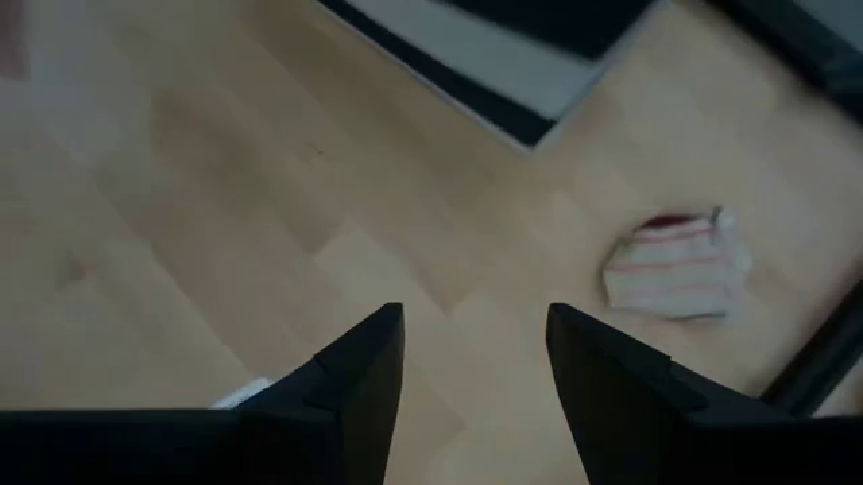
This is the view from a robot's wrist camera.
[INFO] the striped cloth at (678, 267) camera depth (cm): 32.9
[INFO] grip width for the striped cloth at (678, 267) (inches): 3.1
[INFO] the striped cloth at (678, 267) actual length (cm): 11.3
